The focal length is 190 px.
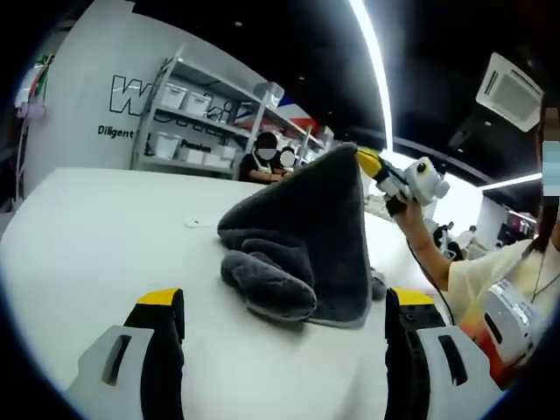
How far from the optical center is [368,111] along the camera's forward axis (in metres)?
3.645

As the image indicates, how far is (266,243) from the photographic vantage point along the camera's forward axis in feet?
0.824

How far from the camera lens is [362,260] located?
23.5 centimetres

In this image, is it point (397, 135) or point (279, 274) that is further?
point (397, 135)

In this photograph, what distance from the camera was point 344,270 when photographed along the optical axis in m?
0.241

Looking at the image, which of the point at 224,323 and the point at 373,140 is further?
the point at 373,140

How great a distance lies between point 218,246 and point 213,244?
0.034ft

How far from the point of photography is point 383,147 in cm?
557.8

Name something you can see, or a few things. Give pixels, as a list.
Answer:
- shelf rack (188,118)
- white wall (96,96)

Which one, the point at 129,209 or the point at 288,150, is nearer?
the point at 129,209

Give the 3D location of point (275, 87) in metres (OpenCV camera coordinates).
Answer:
(-0.133, -1.990, 2.548)

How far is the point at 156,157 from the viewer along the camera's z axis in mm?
1615

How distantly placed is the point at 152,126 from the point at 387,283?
108.07 inches

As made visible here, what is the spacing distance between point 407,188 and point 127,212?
0.565 meters

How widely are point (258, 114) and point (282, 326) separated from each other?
278.0 cm

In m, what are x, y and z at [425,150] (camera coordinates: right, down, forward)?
(4.518, -1.913, 4.382)

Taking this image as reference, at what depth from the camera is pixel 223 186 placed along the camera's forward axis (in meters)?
0.925

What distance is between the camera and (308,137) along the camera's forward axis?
3.787 m
